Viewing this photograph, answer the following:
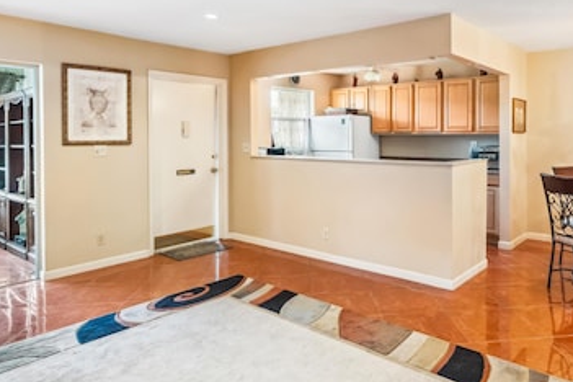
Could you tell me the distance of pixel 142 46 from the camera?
4949 millimetres

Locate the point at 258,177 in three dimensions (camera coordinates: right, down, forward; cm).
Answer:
(-29, -20, 546)

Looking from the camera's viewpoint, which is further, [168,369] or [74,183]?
[74,183]

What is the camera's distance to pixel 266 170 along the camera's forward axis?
17.5ft

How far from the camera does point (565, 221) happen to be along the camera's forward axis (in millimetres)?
3531

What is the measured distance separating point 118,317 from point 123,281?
89cm

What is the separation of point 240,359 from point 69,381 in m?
0.89

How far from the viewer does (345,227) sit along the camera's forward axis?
4.54 meters

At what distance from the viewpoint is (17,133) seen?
5.71 meters

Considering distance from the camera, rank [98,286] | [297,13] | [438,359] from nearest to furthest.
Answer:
[438,359]
[297,13]
[98,286]

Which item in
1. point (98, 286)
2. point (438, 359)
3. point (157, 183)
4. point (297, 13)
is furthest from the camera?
point (157, 183)

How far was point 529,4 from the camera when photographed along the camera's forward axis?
3.05 m

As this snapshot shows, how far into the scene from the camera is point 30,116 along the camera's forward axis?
492 cm

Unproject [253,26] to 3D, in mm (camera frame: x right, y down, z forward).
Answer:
(-290, -1596, 4146)

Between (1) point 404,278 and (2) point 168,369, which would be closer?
(2) point 168,369

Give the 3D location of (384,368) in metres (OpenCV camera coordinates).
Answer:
(0.58, 0.99, 2.51)

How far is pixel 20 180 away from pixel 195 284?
9.35ft

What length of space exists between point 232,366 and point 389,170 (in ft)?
7.36

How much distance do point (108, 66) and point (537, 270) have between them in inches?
190

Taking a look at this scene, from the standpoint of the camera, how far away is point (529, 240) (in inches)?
201

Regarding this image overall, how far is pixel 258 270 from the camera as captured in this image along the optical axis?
14.8 feet

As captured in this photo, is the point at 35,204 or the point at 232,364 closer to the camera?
the point at 232,364

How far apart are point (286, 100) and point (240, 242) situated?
2.22 m
